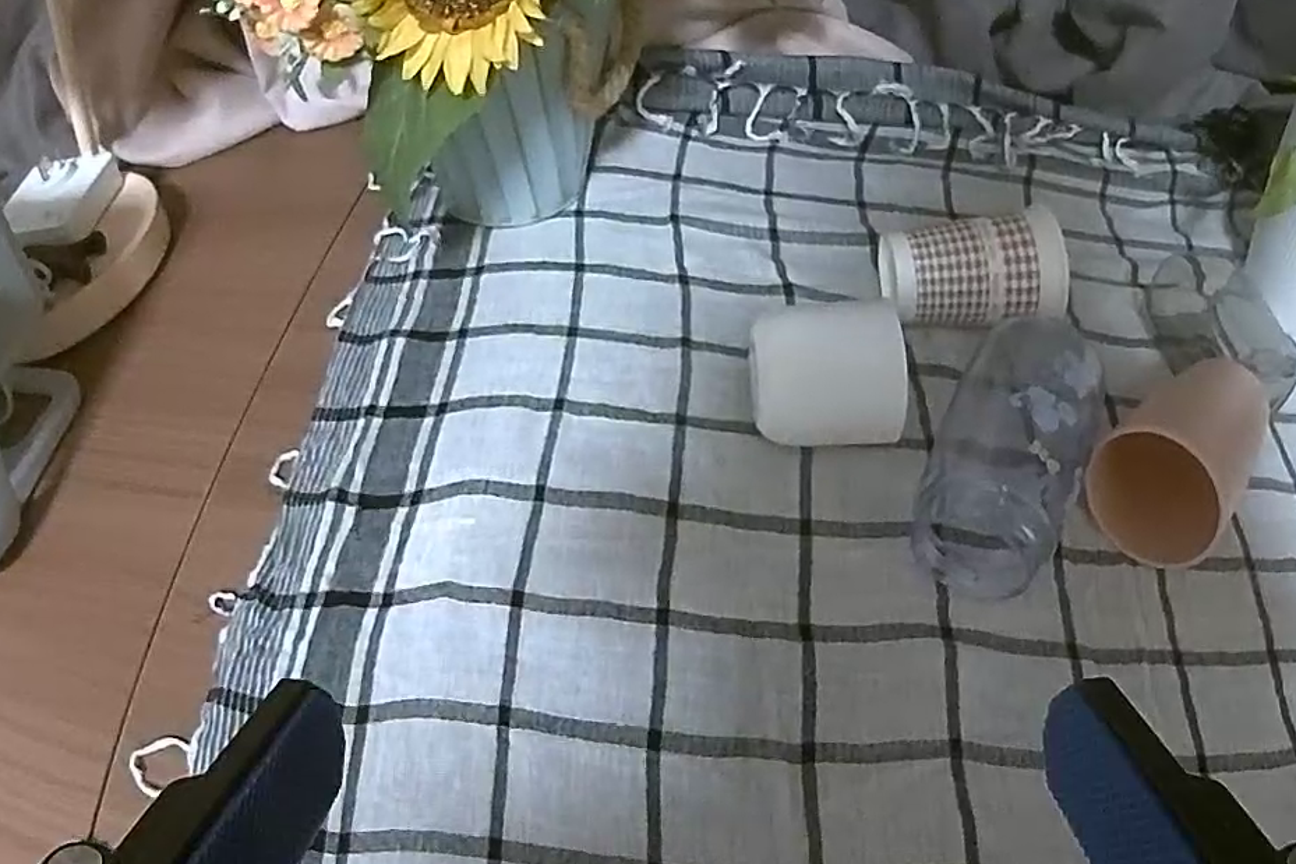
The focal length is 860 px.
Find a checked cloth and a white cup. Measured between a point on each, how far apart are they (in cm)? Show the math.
Checked cloth: pixel (691, 846), depth ≈ 29.2 cm
White cup: pixel (823, 367), depth ≈ 37.1 cm
Gap in the image plane ≈ 19.0 cm
Depth gap = 37.1 - 29.2 = 7.9 cm
Distance = √(gap in the image plane² + depth gap²) = √(19.0² + 7.9²) = 20.6 cm
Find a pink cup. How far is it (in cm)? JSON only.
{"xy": [1164, 486], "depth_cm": 37.7}
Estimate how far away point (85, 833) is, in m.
0.271
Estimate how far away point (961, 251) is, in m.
0.428
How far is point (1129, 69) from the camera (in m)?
0.514
